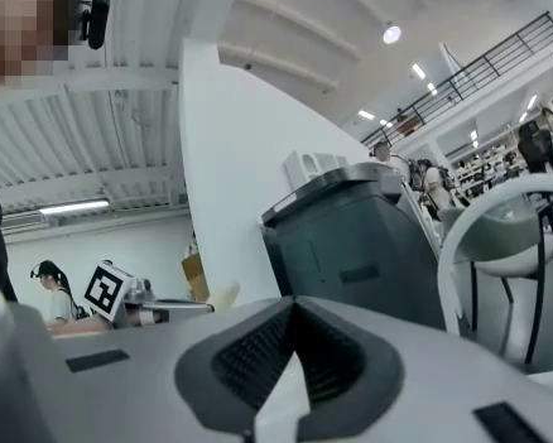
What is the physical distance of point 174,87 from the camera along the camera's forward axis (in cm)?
129.3

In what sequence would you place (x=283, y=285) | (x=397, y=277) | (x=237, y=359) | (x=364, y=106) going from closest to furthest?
(x=237, y=359) < (x=397, y=277) < (x=283, y=285) < (x=364, y=106)

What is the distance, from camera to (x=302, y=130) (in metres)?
2.476

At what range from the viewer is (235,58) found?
3.693 metres

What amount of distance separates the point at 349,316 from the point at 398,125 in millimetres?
6423

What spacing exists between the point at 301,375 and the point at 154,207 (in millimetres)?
3993

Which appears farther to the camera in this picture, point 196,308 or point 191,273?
point 191,273

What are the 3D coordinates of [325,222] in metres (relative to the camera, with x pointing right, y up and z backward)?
(0.156, -0.005, -0.599)

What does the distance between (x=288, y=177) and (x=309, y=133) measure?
0.913 meters

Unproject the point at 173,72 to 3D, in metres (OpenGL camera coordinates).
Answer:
(-0.942, 1.264, -1.293)

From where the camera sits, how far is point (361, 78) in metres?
4.528

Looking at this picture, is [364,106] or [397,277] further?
[364,106]

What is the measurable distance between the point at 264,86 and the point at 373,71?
13.846 ft

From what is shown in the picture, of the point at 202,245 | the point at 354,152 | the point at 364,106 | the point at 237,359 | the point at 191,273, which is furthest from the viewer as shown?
the point at 364,106

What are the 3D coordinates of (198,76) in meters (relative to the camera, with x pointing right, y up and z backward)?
(-0.466, 0.808, -0.880)

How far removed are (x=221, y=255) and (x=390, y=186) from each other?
25.28 inches

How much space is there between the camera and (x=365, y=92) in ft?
15.059

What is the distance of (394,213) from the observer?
1.684 feet

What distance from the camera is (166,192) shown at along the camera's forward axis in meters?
3.315

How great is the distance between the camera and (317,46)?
151.64 inches

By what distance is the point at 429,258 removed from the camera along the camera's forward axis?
0.546 metres

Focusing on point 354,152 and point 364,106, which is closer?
point 354,152

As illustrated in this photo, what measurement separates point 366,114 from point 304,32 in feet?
10.453
